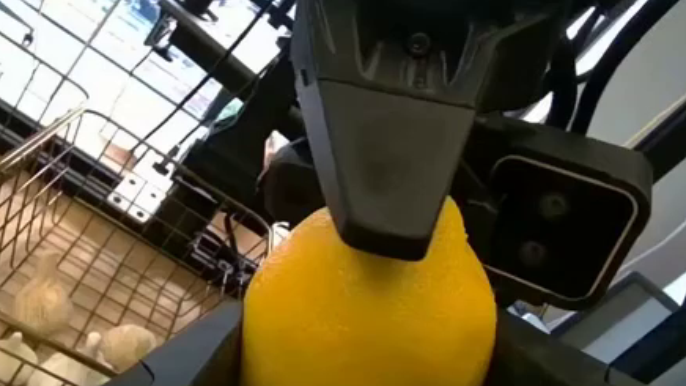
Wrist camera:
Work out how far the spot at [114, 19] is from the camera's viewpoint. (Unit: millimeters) Around 2707 mm.
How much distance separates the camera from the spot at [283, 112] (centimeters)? Around 53.0 cm.
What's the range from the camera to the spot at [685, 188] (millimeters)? Around 2681 mm.
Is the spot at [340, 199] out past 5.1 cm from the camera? Yep.
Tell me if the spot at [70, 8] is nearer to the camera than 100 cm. Nope.
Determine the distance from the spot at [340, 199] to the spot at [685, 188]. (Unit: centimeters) Around 309.5 cm.
